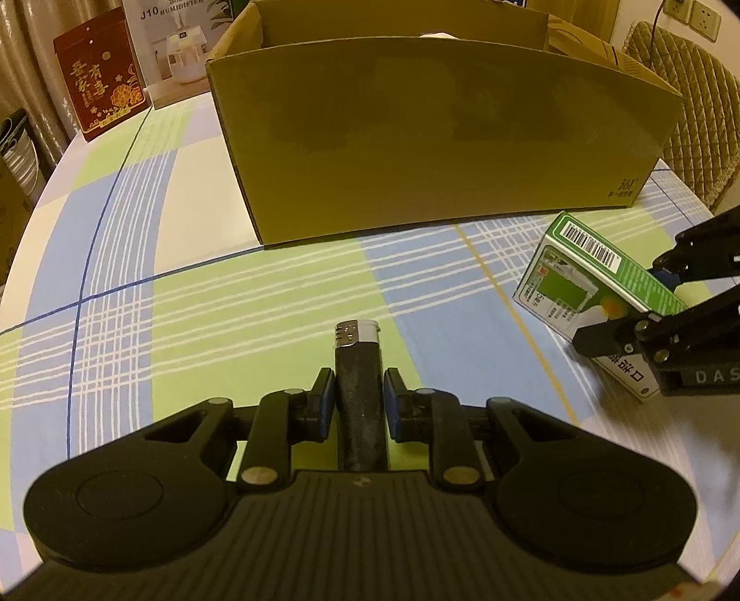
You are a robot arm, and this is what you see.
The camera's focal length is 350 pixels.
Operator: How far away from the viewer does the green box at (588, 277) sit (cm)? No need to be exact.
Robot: 15 cm
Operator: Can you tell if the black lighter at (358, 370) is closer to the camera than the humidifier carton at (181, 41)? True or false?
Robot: True
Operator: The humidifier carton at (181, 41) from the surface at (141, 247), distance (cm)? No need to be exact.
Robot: 30 cm
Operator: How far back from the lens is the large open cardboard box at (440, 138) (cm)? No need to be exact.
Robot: 17 cm
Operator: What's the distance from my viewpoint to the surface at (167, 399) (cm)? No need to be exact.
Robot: 17 cm
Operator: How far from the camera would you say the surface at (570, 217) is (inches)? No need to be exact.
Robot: 7 in
